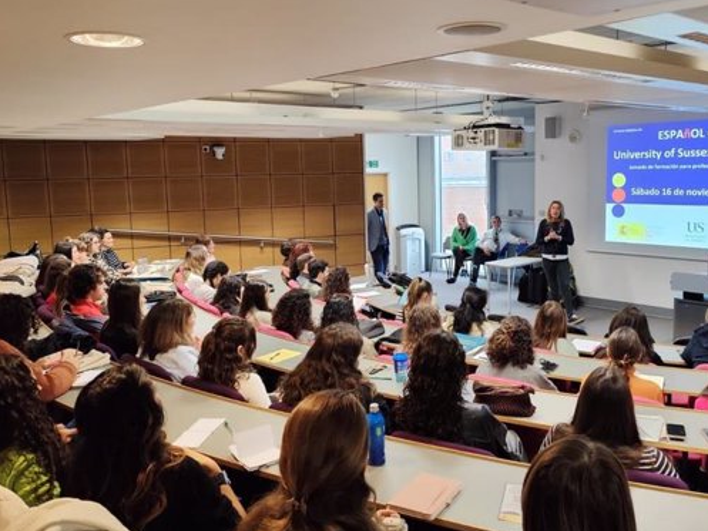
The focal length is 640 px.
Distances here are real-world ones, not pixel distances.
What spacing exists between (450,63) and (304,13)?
1997mm

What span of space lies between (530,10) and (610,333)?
2700mm

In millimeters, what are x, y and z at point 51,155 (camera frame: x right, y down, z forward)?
(-4711, -1727, 10300)

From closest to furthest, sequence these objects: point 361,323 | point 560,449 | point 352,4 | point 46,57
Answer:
point 560,449 < point 352,4 < point 46,57 < point 361,323

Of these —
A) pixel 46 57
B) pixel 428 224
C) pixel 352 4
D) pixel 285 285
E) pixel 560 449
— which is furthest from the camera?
pixel 428 224

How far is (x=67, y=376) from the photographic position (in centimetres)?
327

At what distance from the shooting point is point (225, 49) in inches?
105

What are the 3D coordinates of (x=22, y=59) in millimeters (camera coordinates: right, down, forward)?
(-1404, -880, 2788)

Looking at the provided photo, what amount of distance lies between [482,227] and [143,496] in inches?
479

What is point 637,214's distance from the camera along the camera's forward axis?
9.09 meters

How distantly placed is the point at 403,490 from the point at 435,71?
2940 millimetres

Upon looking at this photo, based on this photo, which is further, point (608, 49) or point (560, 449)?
point (608, 49)

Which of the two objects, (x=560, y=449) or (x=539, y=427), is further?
(x=539, y=427)

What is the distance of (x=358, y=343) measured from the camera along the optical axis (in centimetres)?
306

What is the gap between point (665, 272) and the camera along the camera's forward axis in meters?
8.93

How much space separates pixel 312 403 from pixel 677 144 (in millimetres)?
8560

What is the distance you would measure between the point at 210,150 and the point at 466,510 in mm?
10015

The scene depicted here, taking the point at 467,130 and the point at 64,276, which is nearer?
the point at 64,276

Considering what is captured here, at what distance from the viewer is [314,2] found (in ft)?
6.31

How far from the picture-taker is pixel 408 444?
2557mm

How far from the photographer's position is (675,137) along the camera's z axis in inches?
337

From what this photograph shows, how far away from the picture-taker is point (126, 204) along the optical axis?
10.8 m

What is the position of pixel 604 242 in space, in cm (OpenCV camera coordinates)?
(385, -35, 954)
